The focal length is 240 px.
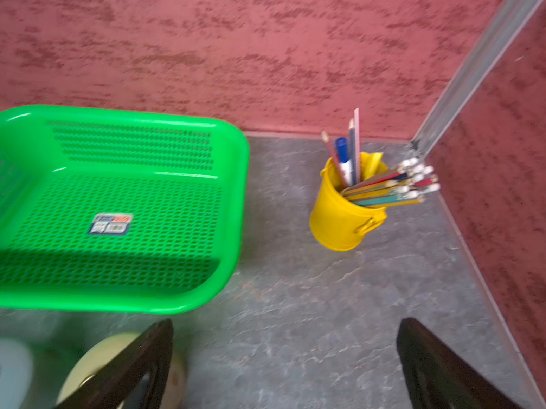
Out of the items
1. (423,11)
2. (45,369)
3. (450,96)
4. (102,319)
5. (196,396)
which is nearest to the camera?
(45,369)

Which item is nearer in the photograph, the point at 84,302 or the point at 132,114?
the point at 84,302

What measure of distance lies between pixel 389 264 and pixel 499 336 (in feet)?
0.537

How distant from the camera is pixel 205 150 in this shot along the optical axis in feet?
1.311

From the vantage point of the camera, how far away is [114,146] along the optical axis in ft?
1.294

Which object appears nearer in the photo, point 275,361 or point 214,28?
point 275,361

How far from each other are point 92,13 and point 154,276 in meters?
0.386

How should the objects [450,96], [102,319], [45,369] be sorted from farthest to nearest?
[450,96] > [102,319] > [45,369]

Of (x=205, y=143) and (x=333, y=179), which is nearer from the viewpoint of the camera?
(x=333, y=179)

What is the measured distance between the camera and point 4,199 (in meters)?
0.353

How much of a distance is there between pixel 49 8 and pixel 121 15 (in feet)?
0.339

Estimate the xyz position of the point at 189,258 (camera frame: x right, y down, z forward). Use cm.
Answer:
(-12.0, 7.2, 34.9)

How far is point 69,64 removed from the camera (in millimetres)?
427

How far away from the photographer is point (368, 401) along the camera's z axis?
277 mm

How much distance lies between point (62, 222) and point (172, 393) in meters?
0.288

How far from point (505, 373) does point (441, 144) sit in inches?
15.85

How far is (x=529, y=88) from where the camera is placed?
347 millimetres

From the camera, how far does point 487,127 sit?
0.410 metres

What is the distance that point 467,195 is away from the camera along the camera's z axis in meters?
0.450

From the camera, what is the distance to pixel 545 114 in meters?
0.326

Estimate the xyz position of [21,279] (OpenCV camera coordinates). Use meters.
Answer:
(-0.324, 0.091, 0.319)

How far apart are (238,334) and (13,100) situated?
2.012 feet

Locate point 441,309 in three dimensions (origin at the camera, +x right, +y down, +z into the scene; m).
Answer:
(0.245, 0.141, 0.338)
